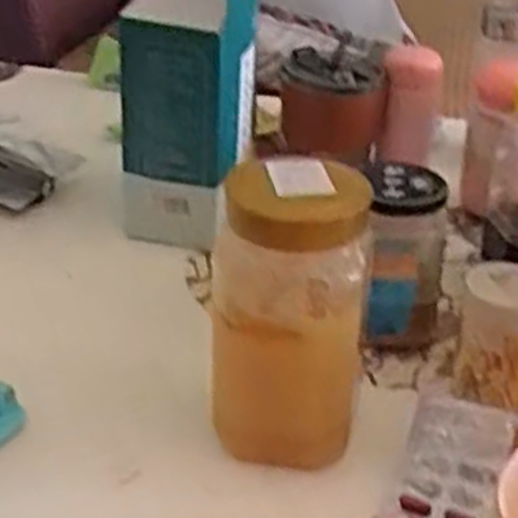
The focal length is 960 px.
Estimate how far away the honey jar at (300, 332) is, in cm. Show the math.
Edges: (299, 157), (279, 467)
Physical span ≈ 16.5 cm
Span in pixels = √((299 − 279)² + (467 − 157)²) = 311 px
Distance = focal length × physical span / span in pixels = 960 × 16.5 / 311 = 50.9 cm
